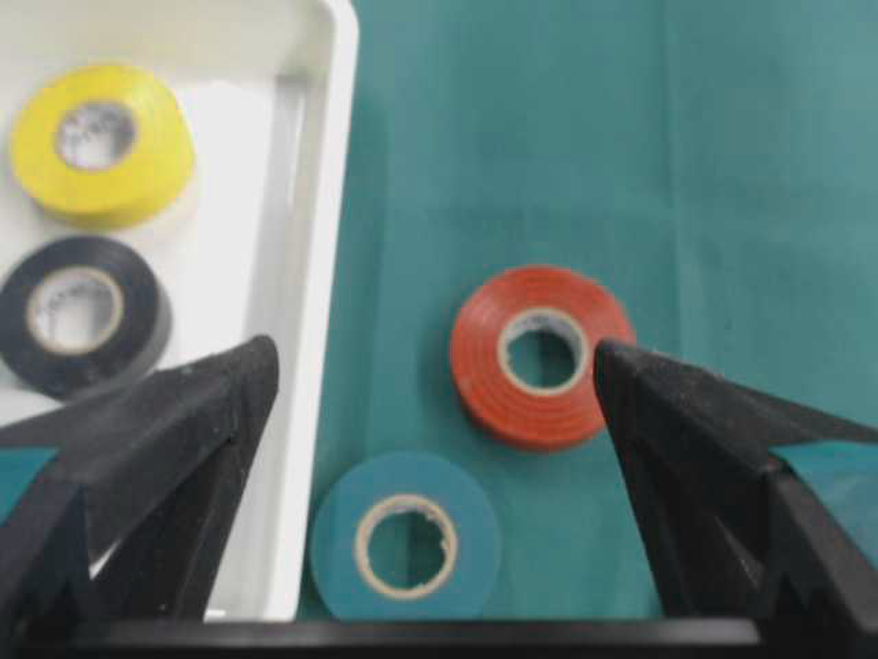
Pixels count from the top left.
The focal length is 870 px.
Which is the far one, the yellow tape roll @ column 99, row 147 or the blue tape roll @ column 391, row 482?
The yellow tape roll is the farther one.
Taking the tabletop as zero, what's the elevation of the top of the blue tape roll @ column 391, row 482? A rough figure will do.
It reaches 2 cm.
